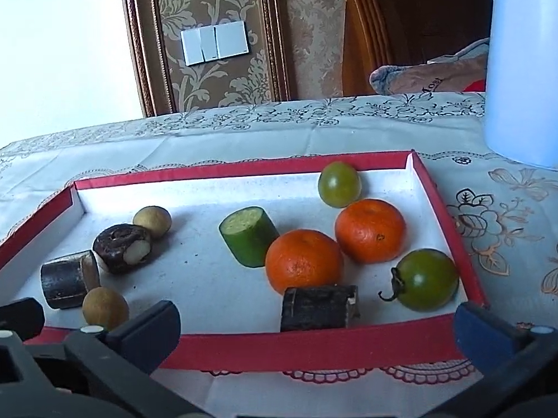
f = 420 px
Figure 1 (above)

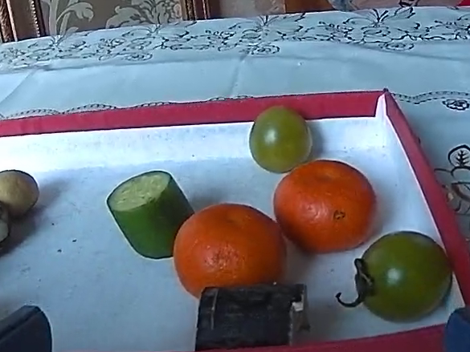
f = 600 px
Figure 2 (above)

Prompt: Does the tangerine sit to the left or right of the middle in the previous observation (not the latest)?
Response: right

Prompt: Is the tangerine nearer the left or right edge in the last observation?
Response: right

